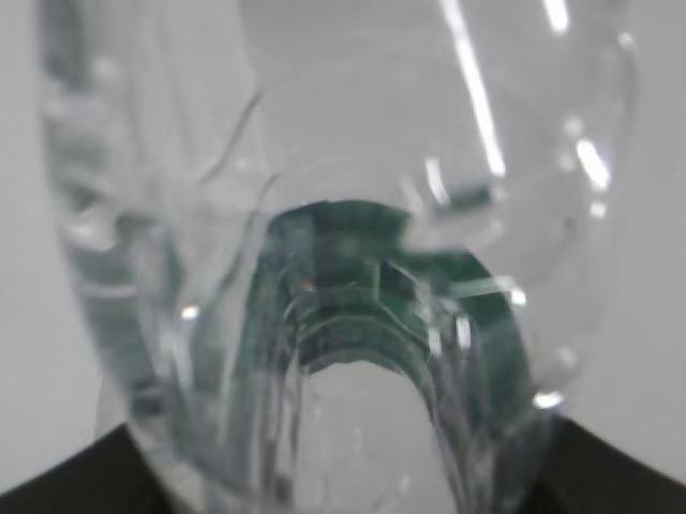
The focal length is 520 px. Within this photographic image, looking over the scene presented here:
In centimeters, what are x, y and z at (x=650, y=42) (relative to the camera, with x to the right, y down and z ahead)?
(20.5, -13.2, 35.7)

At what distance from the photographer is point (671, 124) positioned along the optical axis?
0.350 meters

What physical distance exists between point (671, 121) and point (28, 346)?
1.614ft

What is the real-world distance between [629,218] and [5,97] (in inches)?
18.37

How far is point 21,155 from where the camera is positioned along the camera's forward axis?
0.429m

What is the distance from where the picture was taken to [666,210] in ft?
1.113

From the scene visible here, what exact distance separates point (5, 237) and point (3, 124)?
0.090 meters

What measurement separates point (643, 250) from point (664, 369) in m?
0.074

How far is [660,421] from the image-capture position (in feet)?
1.033

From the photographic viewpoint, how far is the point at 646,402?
32.0 cm

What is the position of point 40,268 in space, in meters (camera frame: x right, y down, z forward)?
(-0.253, 0.025, 0.439)

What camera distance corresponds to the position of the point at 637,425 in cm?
31.9

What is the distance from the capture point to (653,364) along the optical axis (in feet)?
1.059

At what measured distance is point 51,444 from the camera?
0.423 meters

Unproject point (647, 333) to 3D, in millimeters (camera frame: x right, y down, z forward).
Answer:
(186, 59, 326)

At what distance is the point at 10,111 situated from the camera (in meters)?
0.419
